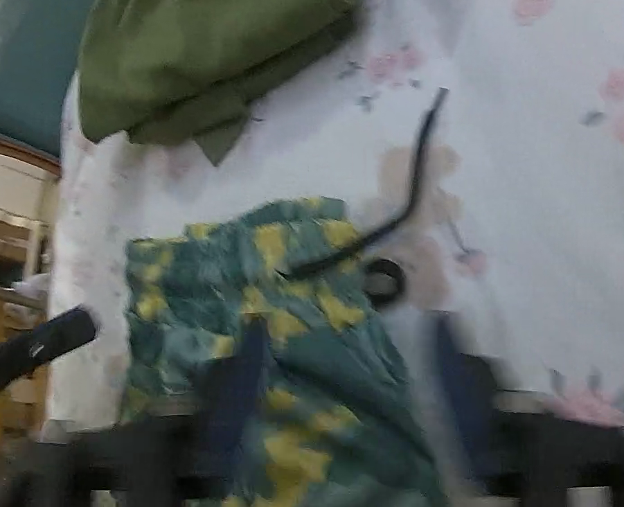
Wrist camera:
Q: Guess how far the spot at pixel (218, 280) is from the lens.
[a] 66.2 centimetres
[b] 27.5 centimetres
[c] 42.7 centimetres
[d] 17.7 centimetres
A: [d] 17.7 centimetres
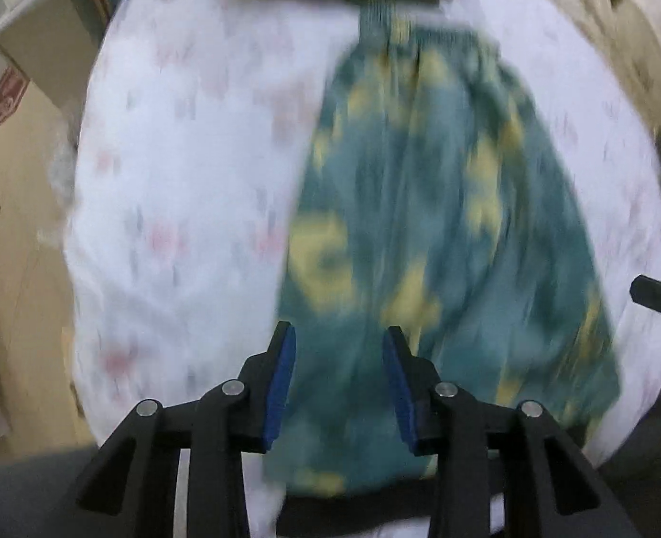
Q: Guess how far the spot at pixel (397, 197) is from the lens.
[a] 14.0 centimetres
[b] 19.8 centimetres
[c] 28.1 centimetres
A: [b] 19.8 centimetres
